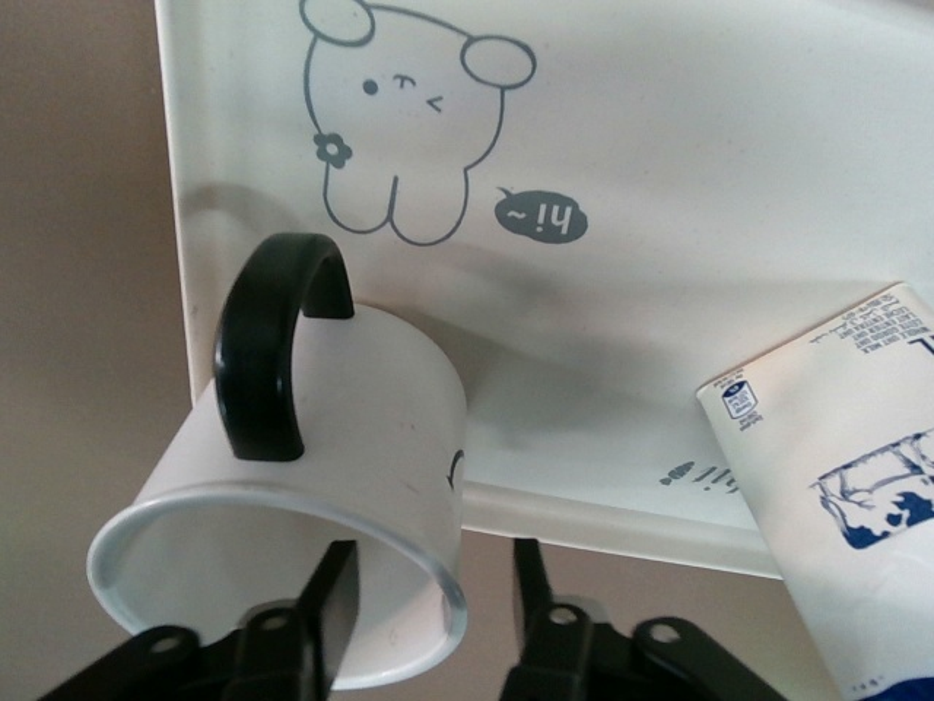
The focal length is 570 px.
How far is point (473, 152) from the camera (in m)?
0.159
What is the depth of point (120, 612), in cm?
14.9
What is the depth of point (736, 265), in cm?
17.8
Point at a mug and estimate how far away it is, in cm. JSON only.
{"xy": [323, 437], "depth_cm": 13.6}
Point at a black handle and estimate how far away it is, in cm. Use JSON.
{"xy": [296, 270], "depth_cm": 12.5}
